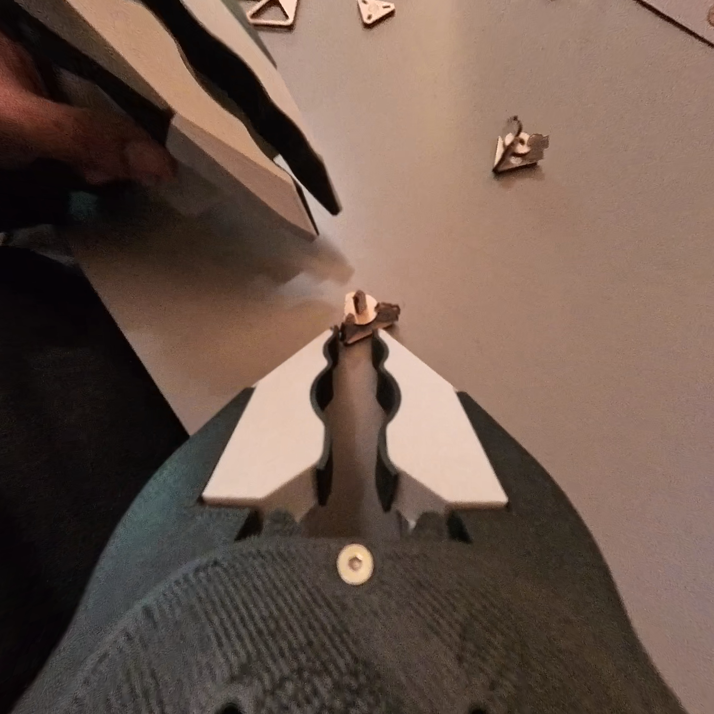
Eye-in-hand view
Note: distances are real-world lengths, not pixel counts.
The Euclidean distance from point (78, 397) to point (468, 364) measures 19.5 centimetres.
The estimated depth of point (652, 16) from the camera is 22.9 centimetres.
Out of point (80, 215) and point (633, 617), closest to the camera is point (633, 617).
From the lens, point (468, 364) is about 15.7 centimetres away.
